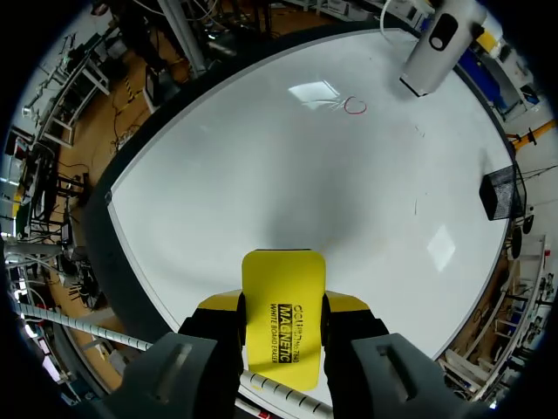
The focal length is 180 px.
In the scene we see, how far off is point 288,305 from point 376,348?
0.055m

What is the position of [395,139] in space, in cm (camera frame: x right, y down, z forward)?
(15.1, -10.1, 20.1)

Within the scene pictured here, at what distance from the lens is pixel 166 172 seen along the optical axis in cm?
20.1

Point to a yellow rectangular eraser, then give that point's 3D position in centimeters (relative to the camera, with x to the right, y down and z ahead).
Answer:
(283,283), at (0.0, 3.8, 9.5)

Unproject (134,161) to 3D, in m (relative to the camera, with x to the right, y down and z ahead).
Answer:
(-0.229, -0.081, 0.206)

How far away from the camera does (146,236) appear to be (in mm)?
192

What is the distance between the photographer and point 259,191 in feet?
0.641

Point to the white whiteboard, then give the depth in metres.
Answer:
(262, 175), 0.197 metres

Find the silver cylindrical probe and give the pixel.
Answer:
[440,44]

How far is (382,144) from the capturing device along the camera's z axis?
20.0 centimetres

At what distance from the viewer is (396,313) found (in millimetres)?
176

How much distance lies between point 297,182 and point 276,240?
0.066 meters

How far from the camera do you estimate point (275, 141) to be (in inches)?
7.94

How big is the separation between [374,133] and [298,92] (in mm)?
115

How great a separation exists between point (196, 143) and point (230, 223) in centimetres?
11.4

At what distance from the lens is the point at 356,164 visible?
19.7 cm

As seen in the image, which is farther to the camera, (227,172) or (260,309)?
(227,172)

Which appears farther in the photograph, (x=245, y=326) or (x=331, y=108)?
(x=331, y=108)

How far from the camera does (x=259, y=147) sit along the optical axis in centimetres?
20.1

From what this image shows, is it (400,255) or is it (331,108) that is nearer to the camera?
(400,255)
